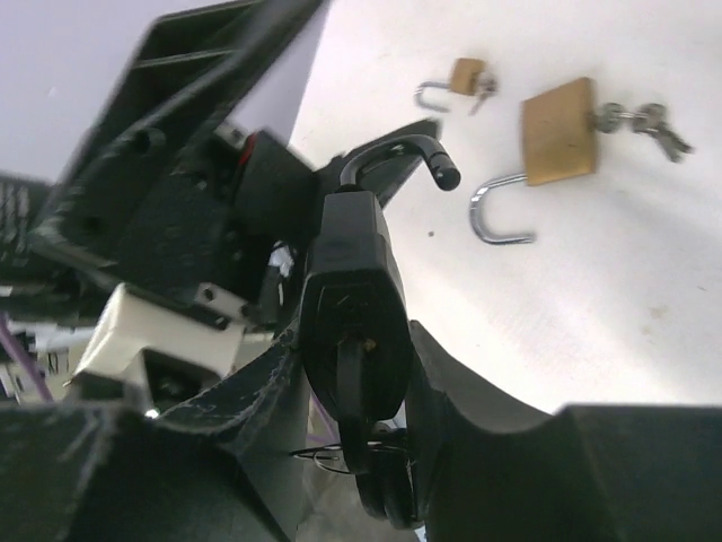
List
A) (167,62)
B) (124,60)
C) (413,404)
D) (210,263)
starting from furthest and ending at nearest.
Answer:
(124,60)
(210,263)
(167,62)
(413,404)

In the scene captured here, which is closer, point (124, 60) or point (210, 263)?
point (210, 263)

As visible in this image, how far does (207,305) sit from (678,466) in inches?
7.00

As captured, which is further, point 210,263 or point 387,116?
point 387,116

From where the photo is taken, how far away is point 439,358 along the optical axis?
0.343ft

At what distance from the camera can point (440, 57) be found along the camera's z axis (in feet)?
1.402

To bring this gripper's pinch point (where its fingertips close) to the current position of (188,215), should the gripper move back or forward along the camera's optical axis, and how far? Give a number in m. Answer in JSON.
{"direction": "forward", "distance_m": 0.029}

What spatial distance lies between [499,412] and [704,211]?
26.2cm

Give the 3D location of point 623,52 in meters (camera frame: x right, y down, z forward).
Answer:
(0.174, -0.148, 0.291)

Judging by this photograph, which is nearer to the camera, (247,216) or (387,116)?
(247,216)

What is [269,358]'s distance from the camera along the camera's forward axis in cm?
10.4

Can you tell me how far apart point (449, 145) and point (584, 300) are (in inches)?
7.56

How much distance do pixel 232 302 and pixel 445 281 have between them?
10.42 inches

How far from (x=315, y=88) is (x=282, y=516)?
62.3 cm

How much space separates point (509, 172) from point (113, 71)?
550 mm

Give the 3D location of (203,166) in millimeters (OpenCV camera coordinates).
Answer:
(-69, -47, 190)

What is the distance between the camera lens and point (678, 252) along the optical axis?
26.5cm

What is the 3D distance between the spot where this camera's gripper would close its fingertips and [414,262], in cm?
31.3

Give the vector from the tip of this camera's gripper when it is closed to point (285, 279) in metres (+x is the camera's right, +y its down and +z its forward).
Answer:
(-0.036, -0.015, 0.067)

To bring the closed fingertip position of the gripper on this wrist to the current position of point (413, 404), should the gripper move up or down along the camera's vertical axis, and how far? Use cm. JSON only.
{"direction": "down", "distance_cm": 1.9}

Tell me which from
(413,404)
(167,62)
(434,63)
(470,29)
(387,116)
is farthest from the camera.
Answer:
(387,116)

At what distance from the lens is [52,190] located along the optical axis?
8.29 inches

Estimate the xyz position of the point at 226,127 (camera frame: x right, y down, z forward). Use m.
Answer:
(-0.064, -0.069, 0.204)

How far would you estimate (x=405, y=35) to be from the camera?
46.9cm

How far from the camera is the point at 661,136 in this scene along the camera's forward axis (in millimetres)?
271

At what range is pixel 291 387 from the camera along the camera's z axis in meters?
0.102

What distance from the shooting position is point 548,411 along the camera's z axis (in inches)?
13.11
